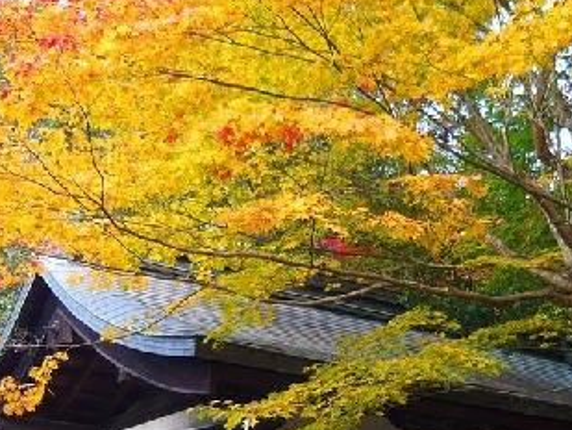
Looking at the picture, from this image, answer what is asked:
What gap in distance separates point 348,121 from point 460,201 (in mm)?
1926

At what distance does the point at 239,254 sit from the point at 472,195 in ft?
10.3

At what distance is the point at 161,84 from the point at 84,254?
159 centimetres

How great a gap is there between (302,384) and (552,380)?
4.72m

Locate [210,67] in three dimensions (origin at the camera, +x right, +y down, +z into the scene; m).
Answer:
(-0.47, -0.91, 7.10)

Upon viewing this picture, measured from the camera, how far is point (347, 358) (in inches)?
313

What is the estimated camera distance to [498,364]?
7.80 meters

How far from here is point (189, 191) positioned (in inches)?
340

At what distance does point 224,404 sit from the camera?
8320 mm

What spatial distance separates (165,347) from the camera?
787cm

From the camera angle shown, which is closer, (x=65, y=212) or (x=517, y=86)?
(x=65, y=212)

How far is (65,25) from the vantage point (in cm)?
668

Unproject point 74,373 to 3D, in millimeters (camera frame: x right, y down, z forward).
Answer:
(-1958, 1477, 10638)

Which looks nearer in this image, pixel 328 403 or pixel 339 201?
pixel 328 403

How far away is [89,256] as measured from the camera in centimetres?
804

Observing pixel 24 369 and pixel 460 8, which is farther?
pixel 24 369

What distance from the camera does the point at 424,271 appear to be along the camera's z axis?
10.8 meters

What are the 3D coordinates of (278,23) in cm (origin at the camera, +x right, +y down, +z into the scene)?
(-4, -112, 669)

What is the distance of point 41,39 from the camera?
6698mm

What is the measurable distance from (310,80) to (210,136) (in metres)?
0.84

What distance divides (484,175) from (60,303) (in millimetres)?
3941
